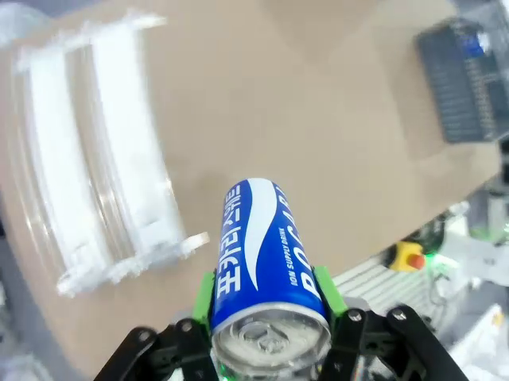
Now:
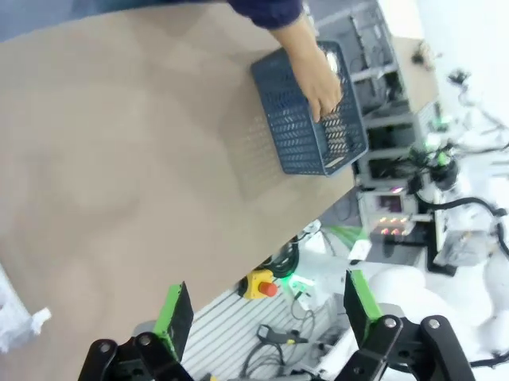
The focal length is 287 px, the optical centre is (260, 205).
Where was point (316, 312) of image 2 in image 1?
[450, 300]
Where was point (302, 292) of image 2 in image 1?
[443, 275]
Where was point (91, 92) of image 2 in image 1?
[276, 35]
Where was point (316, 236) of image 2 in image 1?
[460, 221]
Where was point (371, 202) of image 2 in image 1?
[500, 209]
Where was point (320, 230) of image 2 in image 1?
[464, 215]
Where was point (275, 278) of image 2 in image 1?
[422, 253]
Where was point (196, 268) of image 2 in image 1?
[363, 218]
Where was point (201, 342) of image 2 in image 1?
hidden
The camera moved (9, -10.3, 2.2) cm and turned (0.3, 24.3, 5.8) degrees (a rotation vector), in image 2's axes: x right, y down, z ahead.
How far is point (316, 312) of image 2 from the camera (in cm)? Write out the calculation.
Same point in image 1: (450, 300)
Lens distortion: too large to triangulate
Depth by eye ≈ 102.8 cm
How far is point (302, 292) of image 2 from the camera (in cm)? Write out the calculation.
Same point in image 1: (443, 275)
Lens distortion: too large to triangulate
Depth by eye ≈ 89.3 cm
